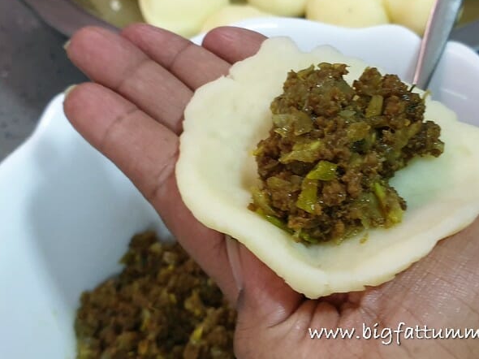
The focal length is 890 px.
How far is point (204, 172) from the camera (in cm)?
24.6
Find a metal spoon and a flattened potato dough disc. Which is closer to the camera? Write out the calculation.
Metal spoon: at (446, 4), depth: about 30.4 cm
Flattened potato dough disc: at (349, 260), depth: about 23.2 cm
Compare the depths: 23.2 < 30.4
Closer: flattened potato dough disc
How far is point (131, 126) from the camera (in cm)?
27.1
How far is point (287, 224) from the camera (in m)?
0.235
